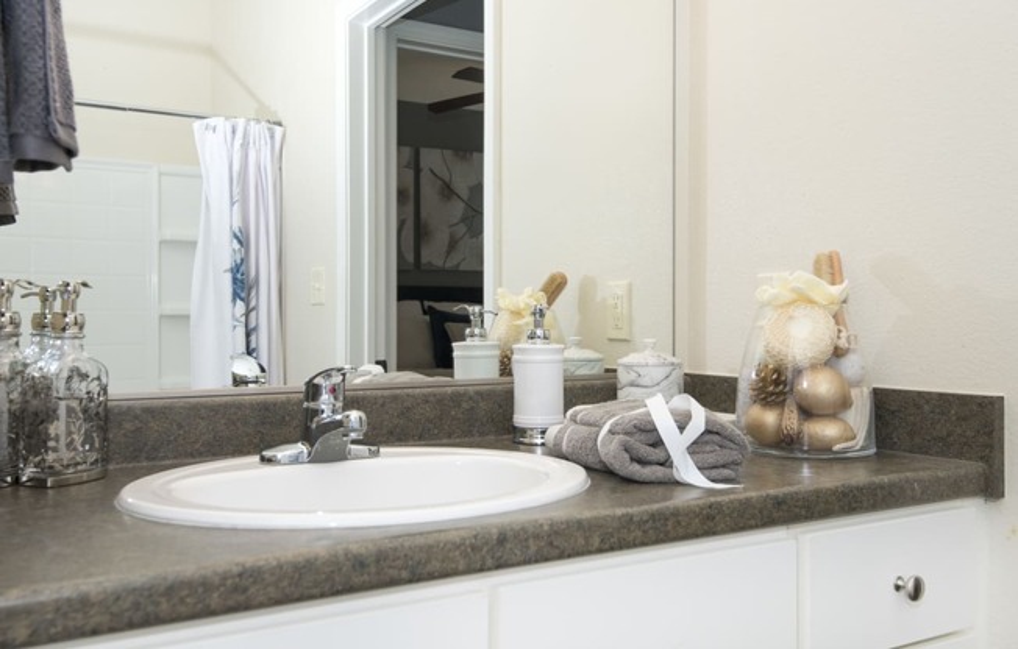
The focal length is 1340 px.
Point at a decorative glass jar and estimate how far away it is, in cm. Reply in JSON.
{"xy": [804, 373], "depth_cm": 163.7}
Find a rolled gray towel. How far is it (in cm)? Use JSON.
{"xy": [645, 442], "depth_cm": 147.3}
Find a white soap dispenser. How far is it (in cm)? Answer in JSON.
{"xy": [537, 383], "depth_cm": 171.9}
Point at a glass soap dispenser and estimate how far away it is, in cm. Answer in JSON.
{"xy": [64, 404], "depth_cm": 142.6}
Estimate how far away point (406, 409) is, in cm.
173.5
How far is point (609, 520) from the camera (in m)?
1.30
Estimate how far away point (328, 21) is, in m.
1.77
